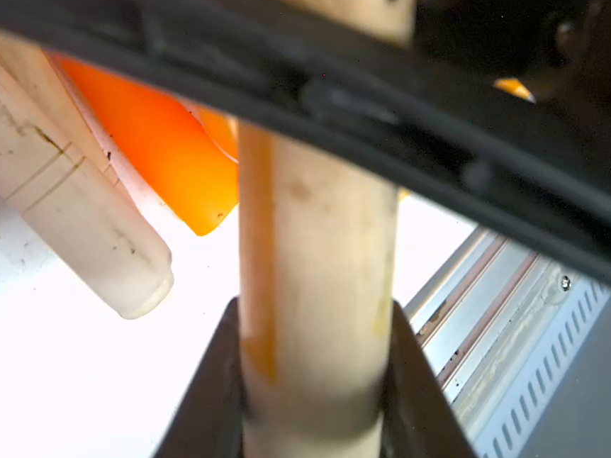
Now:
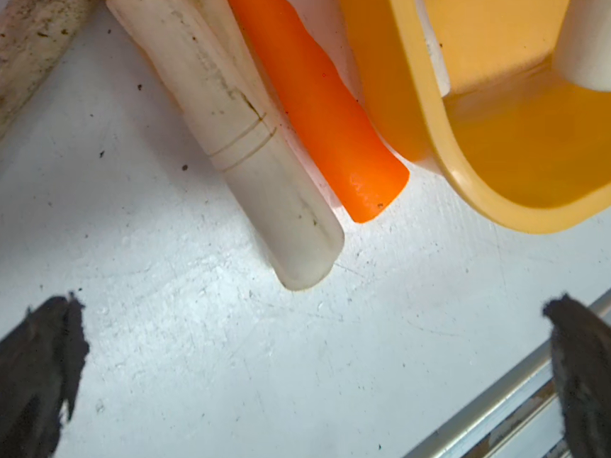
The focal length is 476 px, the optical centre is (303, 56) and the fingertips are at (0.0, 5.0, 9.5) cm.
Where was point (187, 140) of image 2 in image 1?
out of view
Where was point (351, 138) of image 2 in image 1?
[185, 153]
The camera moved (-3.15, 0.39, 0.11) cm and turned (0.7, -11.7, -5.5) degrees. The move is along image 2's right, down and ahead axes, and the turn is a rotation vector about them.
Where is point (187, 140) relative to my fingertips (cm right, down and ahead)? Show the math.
Same point in image 1: out of view, so can't triangulate
Depth by eye ~ 18.8 cm
Right of the camera ~ -4.6 cm
Down from the camera ~ 3.1 cm
Offset = (right, down, depth) - fingertips = (-4.6, 3.1, 18.8) - (0.0, 5.0, 9.5) = (-4.6, -1.9, 9.3) cm
Between the fingers? no
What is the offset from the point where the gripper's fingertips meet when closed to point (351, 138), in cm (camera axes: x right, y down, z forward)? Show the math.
Same point in image 1: (185, 153)
Lens distortion: small
Corrected for the turn = (185, 153) rotated by (-0.7, 11.7, 5.5) degrees = (276, 149)
Parallax in x = 276 - 351 = -75 px
Pixels from centre = 276 - 303 = -27 px
Depth = (focal length * move right - pixels from centre * move ahead) / parallax = (476 * (-3.15) - (-27) * 0.11) / (-75) = (-1499.4 - (-2.97)) / (-75) = -1496.43 / (-75) = 20.0 cm
Right of the camera ~ 2.0 cm
Down from the camera ~ 3.2 cm
Offset = (right, down, depth) - fingertips = (2.0, 3.2, 20.0) - (0.0, 5.0, 9.5) = (2.0, -1.8, 10.5) cm
Between the fingers? no
